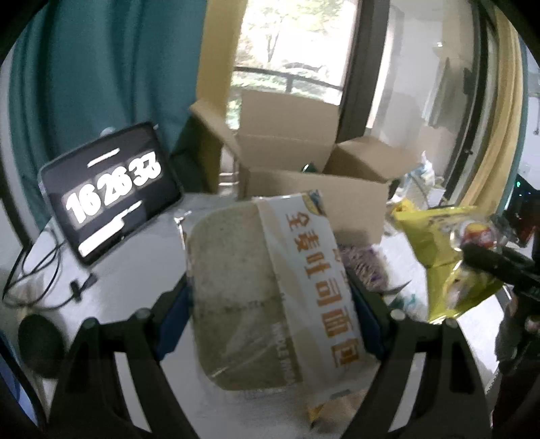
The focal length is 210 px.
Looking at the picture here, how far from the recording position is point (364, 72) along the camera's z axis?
40.9cm

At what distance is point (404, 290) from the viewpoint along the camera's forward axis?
1.037 feet

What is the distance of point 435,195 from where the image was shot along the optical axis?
0.469m

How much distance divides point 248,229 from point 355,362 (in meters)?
0.084

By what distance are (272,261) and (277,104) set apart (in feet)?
1.535

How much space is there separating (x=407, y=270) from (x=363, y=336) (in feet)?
1.252

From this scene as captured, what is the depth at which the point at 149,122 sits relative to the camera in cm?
32.3

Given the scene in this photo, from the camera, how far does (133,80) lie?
229 mm

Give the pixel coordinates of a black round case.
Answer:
(41, 341)

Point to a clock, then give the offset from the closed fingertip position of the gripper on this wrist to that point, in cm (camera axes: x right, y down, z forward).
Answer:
[111,192], offset (-26.1, -7.9, 13.9)

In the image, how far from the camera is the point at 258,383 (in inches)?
2.80

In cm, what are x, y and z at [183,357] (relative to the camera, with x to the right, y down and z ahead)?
(-9.8, 15.8, 18.4)

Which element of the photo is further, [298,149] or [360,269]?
[298,149]

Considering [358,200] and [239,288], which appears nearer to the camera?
[239,288]

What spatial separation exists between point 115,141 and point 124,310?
0.273 metres

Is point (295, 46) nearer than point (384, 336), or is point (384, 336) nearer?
point (384, 336)

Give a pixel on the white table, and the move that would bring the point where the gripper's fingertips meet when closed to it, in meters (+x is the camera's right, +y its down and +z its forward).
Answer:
(132,270), offset (-0.205, 0.043, 0.125)

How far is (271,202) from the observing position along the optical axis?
0.106 metres

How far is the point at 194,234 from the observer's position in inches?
4.12

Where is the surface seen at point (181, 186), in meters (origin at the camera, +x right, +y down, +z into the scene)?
(-0.177, -0.066, 0.391)
